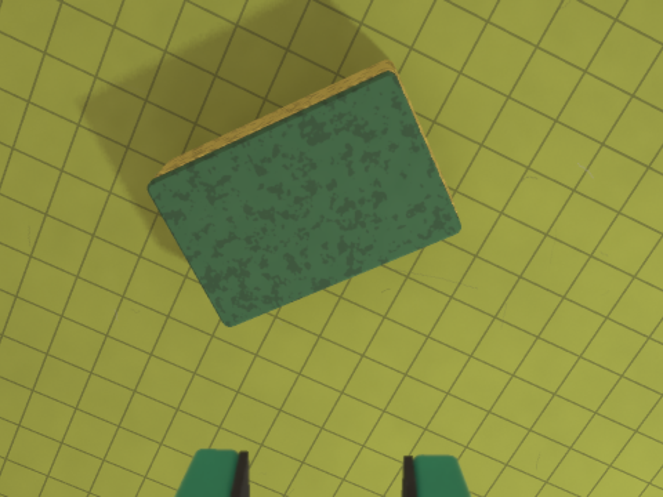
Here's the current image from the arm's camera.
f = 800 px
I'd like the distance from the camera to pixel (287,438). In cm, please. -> 34.7 centimeters
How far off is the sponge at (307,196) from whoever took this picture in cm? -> 27.3 centimeters
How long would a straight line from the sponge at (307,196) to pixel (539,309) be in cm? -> 11.1 centimeters
